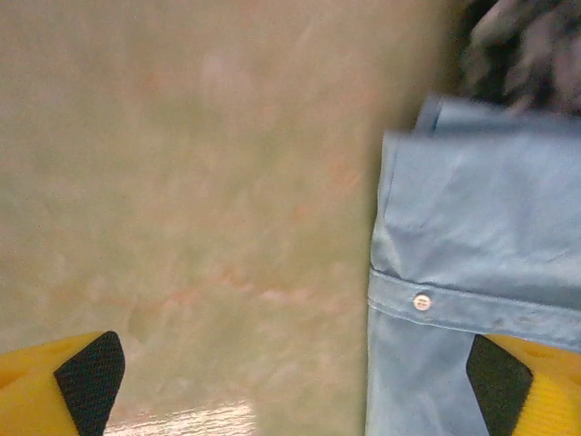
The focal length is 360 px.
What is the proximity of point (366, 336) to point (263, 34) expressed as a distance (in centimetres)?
23.7

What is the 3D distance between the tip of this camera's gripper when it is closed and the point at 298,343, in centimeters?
16.6

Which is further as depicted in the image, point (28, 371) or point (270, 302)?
point (270, 302)

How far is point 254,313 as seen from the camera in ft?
0.76

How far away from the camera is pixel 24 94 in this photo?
0.546 feet

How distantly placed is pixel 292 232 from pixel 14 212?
0.511 feet

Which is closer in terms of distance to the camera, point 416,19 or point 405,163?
point 405,163

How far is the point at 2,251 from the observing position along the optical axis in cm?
16.1

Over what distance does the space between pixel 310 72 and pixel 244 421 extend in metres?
0.24

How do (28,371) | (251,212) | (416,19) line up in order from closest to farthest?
(28,371) < (251,212) < (416,19)

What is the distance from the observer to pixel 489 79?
0.969 feet

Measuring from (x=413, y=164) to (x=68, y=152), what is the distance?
21.6 cm

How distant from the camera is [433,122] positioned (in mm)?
266

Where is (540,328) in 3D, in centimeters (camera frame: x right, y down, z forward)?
(18.3, 8.1, 25.8)

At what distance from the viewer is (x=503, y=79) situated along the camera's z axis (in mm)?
291

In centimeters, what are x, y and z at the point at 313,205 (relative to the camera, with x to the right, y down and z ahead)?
(1.7, -0.9, 25.8)

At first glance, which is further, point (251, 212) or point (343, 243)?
point (343, 243)

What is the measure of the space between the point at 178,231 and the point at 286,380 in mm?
127

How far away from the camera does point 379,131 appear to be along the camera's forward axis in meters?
0.30

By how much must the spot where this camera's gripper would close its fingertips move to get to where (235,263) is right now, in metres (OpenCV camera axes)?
(-0.036, -0.001, 0.129)

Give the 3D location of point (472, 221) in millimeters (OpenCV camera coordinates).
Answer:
(131, 2, 255)

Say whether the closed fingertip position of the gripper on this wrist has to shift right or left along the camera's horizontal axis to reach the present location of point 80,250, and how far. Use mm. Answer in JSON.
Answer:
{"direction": "left", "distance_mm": 107}

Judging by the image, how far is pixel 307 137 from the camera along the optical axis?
0.26m

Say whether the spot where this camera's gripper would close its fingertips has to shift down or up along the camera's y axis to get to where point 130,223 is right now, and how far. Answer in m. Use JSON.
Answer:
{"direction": "up", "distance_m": 0.026}

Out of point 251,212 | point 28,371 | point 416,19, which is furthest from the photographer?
point 416,19

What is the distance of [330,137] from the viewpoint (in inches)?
10.55

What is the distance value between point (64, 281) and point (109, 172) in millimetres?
59
